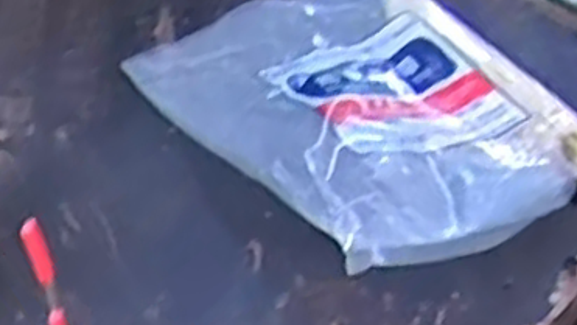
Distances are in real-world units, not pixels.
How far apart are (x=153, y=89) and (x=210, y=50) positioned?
0.061 metres

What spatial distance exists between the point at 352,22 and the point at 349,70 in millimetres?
50

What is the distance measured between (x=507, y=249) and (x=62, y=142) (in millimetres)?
259

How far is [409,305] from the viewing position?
1.721 feet

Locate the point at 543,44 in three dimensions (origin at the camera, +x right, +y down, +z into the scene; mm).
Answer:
(169, -79, 691)

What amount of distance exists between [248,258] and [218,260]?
16 mm

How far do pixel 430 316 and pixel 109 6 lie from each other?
0.309m

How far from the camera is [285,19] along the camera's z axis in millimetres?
666

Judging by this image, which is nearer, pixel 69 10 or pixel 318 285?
pixel 318 285

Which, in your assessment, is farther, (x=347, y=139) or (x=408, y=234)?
(x=347, y=139)

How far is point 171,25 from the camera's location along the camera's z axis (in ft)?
2.209

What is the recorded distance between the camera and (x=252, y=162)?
0.541 meters

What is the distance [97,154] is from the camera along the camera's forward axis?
595 millimetres

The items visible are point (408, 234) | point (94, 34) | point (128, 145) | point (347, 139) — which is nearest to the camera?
point (408, 234)

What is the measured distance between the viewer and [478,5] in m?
0.726

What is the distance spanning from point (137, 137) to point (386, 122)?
0.495 feet

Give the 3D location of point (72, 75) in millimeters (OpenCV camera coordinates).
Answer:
(-139, -56, 648)

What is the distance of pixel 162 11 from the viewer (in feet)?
2.227

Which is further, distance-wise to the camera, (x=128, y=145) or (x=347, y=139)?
(x=128, y=145)

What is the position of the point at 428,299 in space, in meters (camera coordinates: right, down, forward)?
(0.071, 0.069, 0.526)

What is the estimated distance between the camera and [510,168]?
56.1 centimetres

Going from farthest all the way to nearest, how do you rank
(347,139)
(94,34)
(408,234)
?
1. (94,34)
2. (347,139)
3. (408,234)

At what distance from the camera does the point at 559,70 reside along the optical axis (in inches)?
27.63
